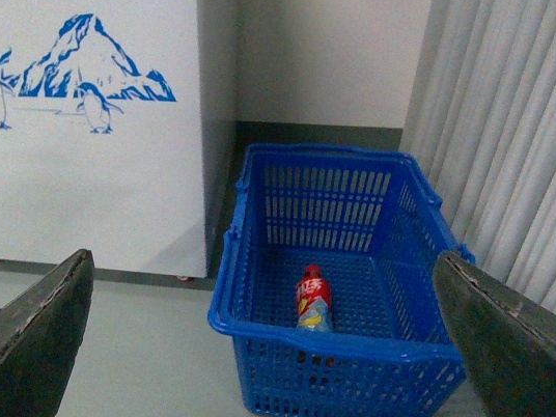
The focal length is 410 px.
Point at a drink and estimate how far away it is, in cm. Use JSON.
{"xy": [311, 300], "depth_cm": 70.8}
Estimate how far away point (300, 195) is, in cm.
82.8
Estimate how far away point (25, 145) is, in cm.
64.5
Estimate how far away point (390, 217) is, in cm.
79.2
